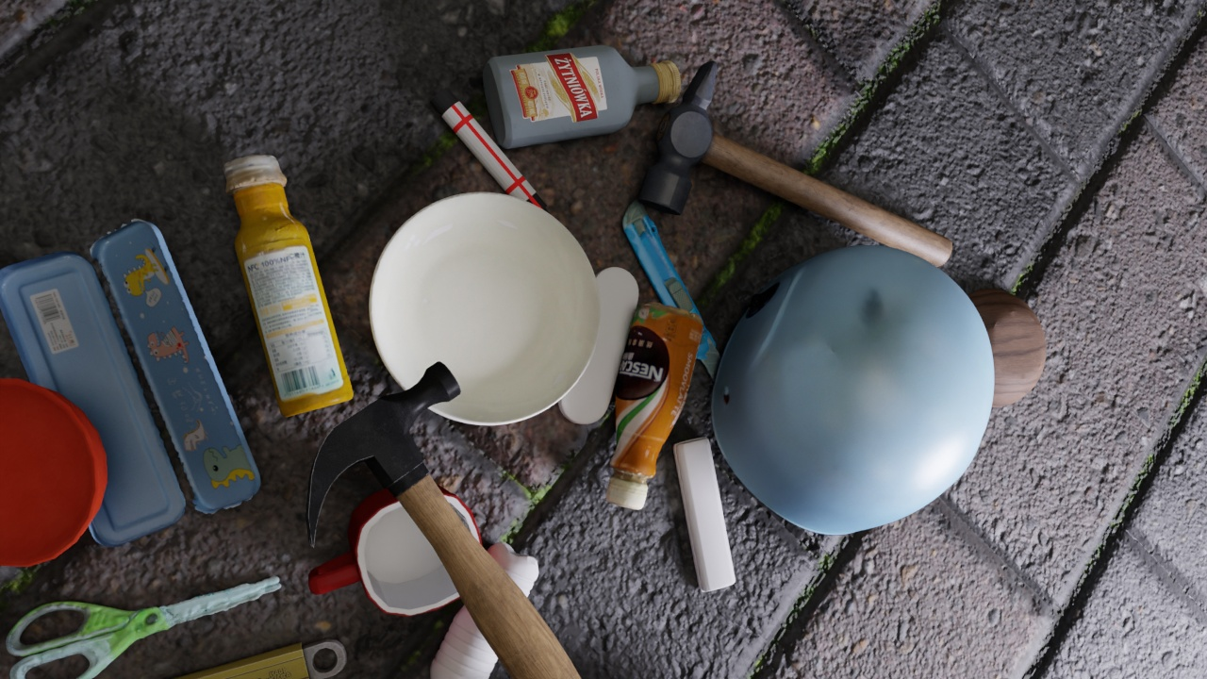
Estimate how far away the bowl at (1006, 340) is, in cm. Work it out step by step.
Edge pixels: (990, 288), (1015, 403)
Physical size: about 11.5 cm
Size in the image = sqrt((1015 - 990)^2 + (403 - 288)^2) = 118 px
Focal length: about 870 px
Distance from the camera = focal length * physical size / size in the image = 870 * 11.5 / 118 = 84.8 cm
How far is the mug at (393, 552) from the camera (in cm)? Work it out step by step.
Edge pixels: (308, 586), (478, 528)
Physical size: about 12.9 cm
Size in the image = sqrt((478 - 308)^2 + (586 - 528)^2) = 180 px
Distance from the camera = focal length * physical size / size in the image = 870 * 12.9 / 180 = 62.4 cm
